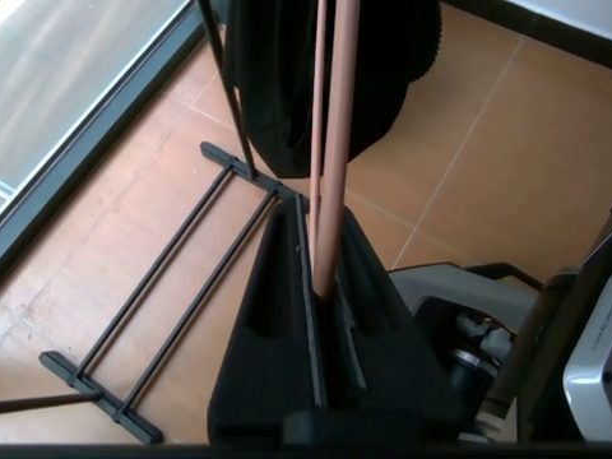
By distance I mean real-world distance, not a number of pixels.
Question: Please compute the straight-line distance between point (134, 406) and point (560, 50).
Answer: 5.6 ft

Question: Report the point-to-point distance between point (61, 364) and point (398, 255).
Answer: 3.2 ft

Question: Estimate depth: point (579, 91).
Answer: 4.5 ft

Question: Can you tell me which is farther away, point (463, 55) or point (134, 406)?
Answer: point (463, 55)

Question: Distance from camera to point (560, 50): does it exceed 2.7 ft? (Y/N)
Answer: Y

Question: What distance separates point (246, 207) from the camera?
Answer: 4.1 ft

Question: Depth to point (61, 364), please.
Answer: 3.5 ft

